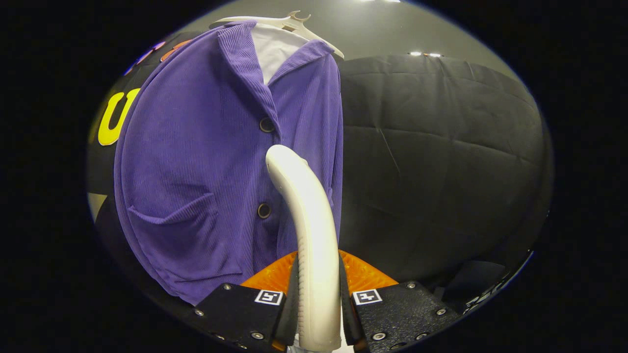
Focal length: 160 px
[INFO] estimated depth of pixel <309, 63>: 194 millimetres
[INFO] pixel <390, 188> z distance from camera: 583 millimetres
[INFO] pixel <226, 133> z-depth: 154 millimetres
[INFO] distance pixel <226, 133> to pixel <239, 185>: 72 millimetres
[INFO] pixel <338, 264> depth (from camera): 106 millimetres
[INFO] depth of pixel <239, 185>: 171 millimetres
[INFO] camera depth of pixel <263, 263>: 196 millimetres
